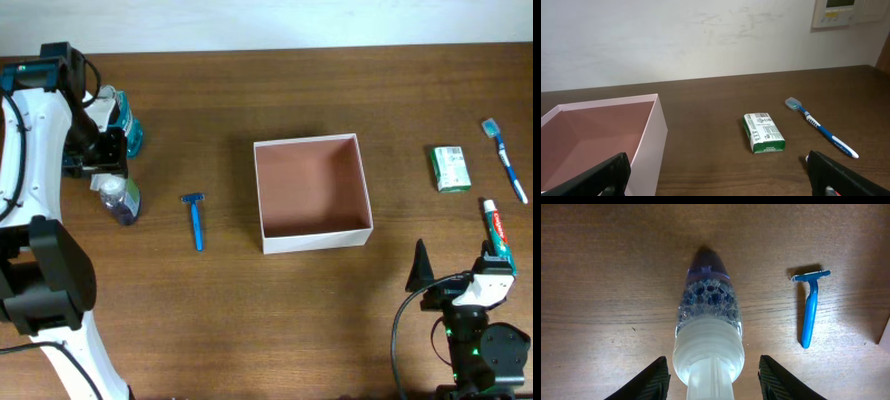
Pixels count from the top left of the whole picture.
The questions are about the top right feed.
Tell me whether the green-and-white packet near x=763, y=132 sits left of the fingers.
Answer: No
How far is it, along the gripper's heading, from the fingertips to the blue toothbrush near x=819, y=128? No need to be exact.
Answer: About 22 cm
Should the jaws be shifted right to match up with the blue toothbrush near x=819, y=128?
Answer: Yes
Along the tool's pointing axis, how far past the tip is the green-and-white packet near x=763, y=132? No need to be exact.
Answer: About 19 cm
